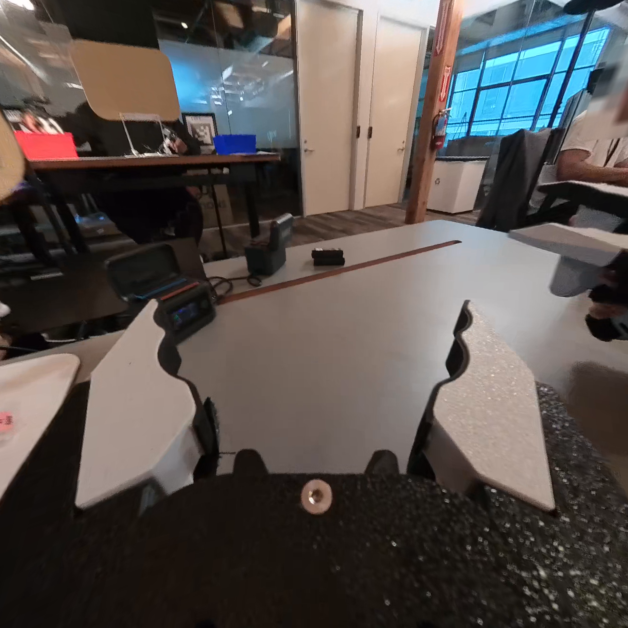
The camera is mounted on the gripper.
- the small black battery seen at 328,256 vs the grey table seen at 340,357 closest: grey table
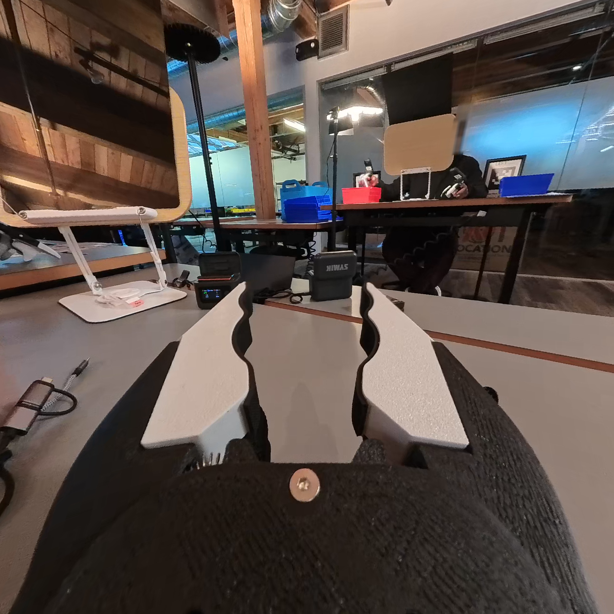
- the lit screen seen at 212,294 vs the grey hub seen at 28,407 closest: grey hub
